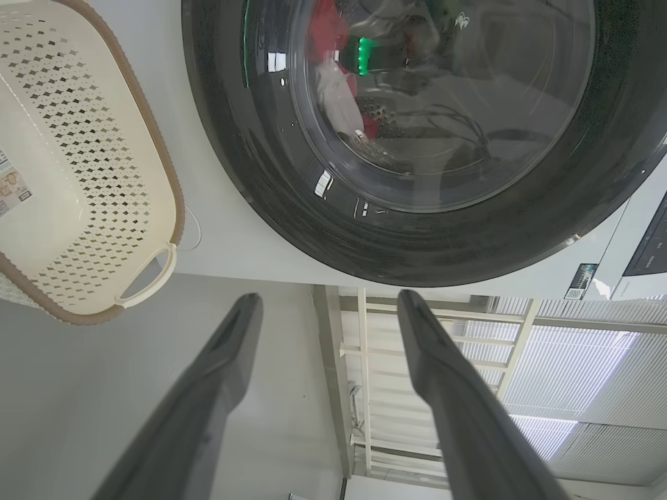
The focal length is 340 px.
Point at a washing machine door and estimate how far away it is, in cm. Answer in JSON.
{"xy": [257, 173], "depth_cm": 38.9}
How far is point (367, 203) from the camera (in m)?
0.42
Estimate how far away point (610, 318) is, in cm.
144.3
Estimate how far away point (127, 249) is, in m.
0.43
